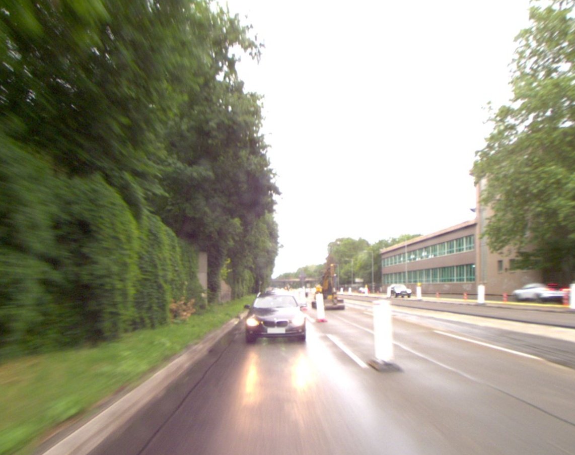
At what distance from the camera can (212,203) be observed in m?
27.6

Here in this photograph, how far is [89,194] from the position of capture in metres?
11.7

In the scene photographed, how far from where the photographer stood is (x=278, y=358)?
34.9 feet

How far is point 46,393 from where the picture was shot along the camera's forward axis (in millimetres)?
6387

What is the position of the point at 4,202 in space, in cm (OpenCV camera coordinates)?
(-489, -39, 789)

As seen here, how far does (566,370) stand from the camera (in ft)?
27.7

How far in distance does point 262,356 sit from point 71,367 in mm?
4306

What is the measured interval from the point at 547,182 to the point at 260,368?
107 ft

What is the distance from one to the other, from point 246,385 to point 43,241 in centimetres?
507

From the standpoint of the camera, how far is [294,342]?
44.2 ft

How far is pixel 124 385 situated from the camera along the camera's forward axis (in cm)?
671

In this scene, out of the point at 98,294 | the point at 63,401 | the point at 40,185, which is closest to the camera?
the point at 63,401

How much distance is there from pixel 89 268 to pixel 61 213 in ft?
4.74

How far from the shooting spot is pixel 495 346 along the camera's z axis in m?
11.8

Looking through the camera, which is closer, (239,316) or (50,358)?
(50,358)

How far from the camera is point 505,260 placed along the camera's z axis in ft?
177

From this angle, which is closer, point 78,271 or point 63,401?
point 63,401

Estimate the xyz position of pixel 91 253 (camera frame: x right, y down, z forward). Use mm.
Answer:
(-4906, 684, 11277)

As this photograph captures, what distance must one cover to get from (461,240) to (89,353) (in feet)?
229

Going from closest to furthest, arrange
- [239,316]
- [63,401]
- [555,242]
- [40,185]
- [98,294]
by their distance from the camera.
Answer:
[63,401]
[40,185]
[98,294]
[239,316]
[555,242]

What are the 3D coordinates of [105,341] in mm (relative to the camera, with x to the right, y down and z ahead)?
(-4783, 2983, 11523)

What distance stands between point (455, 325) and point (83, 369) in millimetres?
13893

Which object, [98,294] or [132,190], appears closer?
[98,294]
